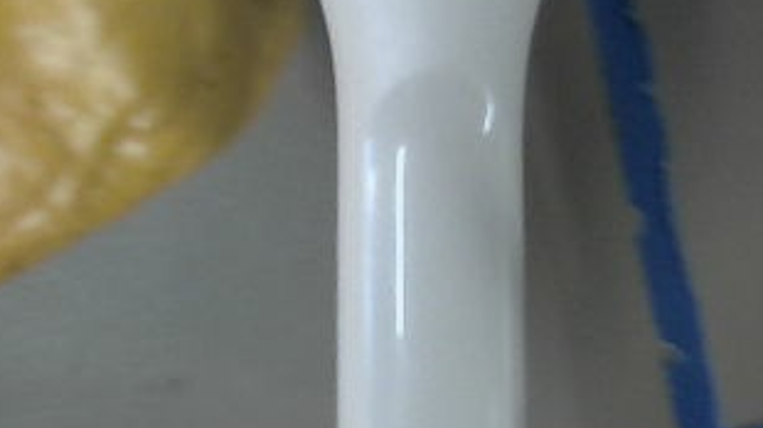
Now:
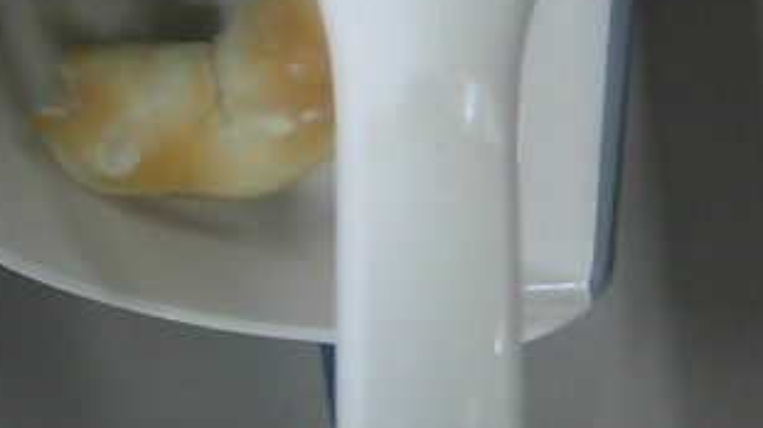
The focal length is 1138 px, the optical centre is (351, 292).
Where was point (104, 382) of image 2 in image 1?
out of view
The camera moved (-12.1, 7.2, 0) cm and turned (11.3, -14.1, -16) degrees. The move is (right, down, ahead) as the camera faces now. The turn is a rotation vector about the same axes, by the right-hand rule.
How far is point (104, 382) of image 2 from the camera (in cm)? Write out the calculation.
In image 1: out of view, so can't triangulate
Estimated depth ≈ 30.6 cm
